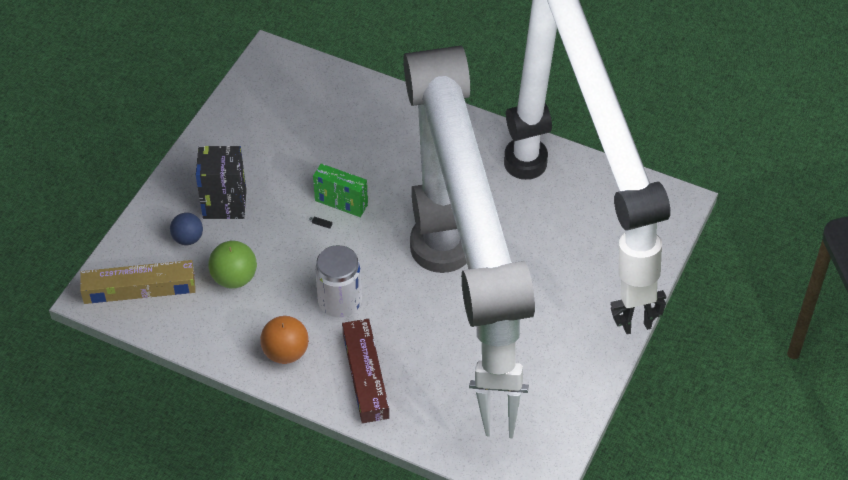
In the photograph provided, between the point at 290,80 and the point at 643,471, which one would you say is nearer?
the point at 290,80

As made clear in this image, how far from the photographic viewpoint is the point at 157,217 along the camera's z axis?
2.95m

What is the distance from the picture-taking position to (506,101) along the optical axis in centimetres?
426.5

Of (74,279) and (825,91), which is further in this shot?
(825,91)

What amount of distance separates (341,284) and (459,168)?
1.133ft

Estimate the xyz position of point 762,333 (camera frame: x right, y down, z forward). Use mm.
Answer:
(771, 213, 3835)

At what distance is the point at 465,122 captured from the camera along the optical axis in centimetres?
257.1

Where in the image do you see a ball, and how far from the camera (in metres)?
(186, 228), 2.873 metres

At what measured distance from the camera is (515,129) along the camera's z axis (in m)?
2.91

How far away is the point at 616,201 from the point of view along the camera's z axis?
2.47 m

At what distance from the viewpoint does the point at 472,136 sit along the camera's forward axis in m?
2.56

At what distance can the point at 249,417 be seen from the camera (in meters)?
3.70

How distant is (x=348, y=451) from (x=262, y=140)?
0.88 meters

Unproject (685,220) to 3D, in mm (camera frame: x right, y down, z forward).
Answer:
(458, -34, 2949)

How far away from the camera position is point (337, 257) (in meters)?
2.76

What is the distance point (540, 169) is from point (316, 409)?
617 mm

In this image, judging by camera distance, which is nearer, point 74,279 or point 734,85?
point 74,279

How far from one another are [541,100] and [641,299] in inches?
17.82
